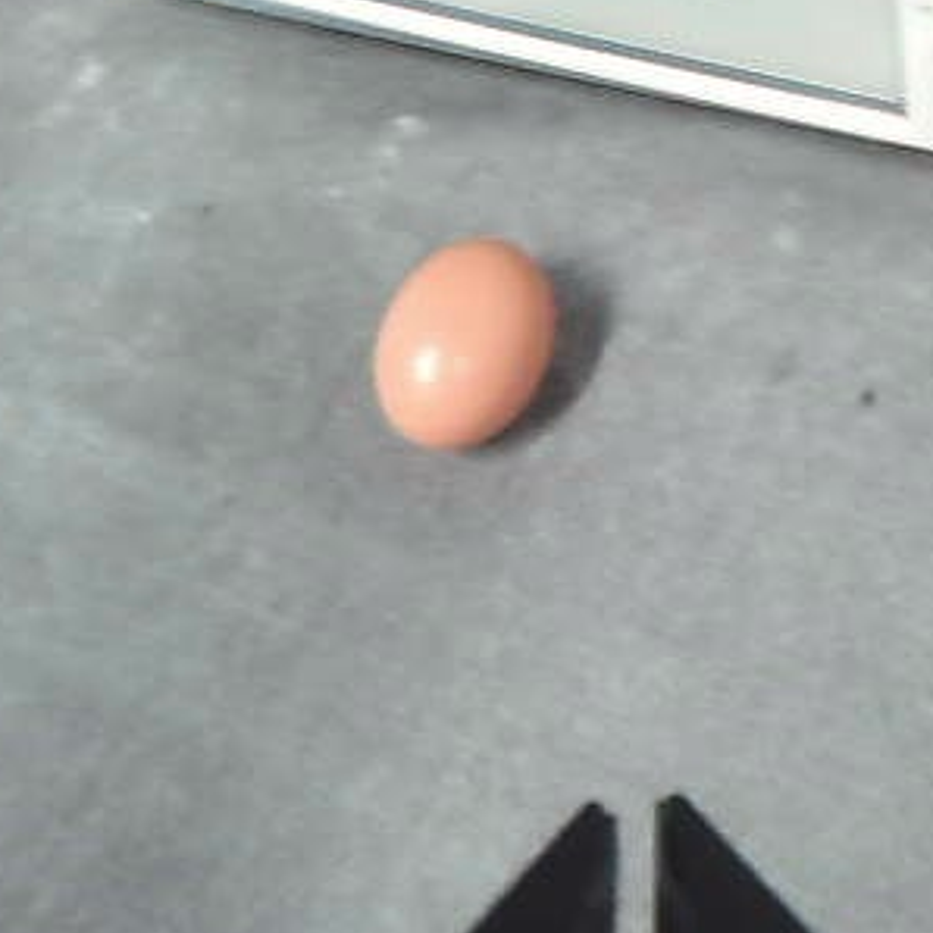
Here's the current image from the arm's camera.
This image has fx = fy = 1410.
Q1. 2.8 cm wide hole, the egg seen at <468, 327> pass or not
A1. No.

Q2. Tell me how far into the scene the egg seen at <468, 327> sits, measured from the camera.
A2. About 35 cm.

